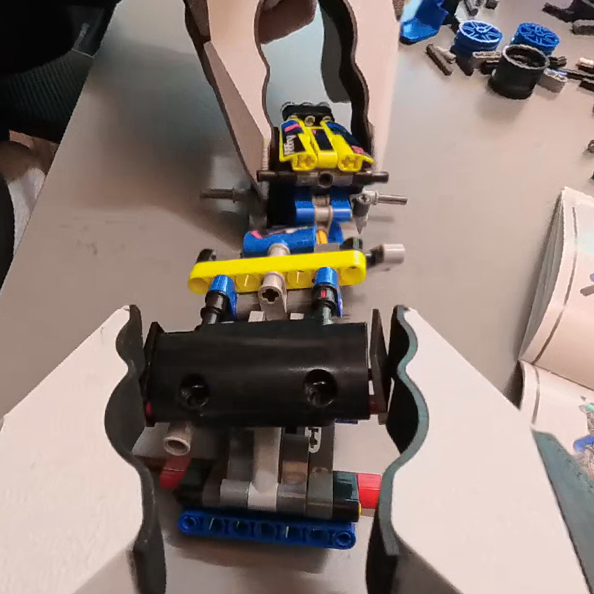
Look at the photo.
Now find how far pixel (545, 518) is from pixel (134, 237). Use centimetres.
21.3 cm
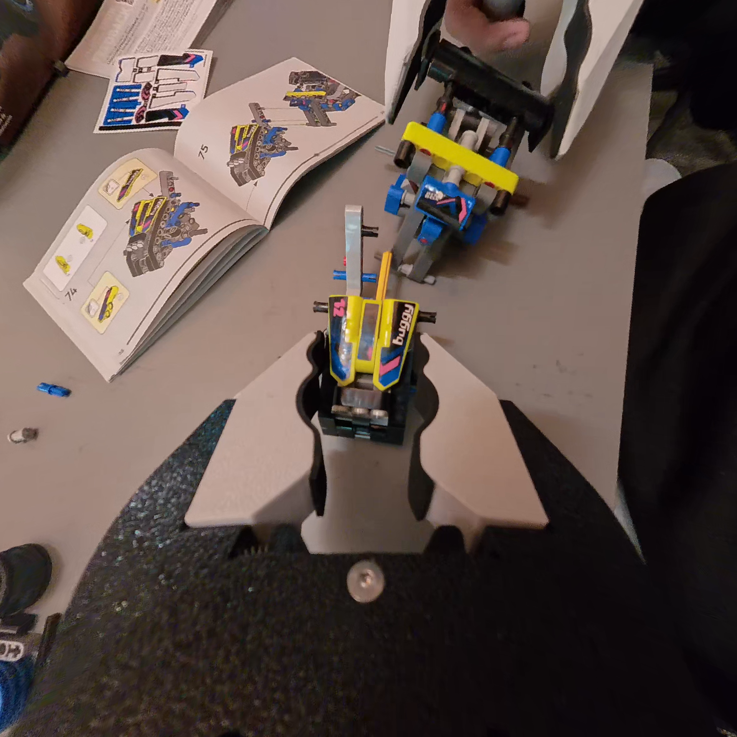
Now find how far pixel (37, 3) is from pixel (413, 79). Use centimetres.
33.1 cm
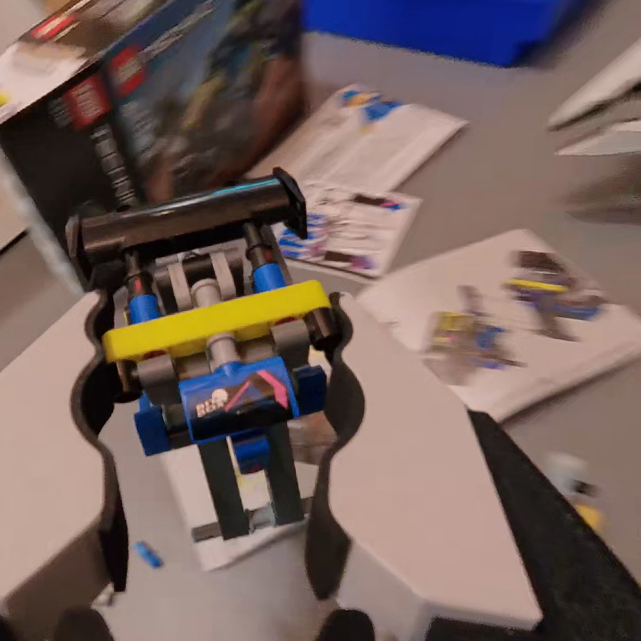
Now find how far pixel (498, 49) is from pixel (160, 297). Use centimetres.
43.5 cm
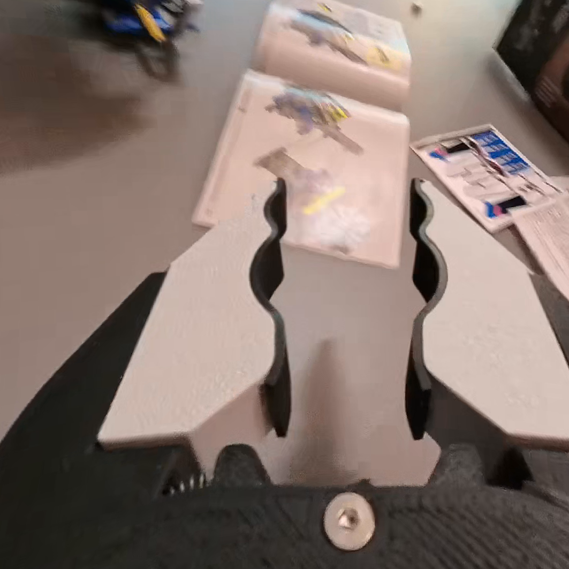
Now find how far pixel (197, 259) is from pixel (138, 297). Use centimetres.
1.4 cm
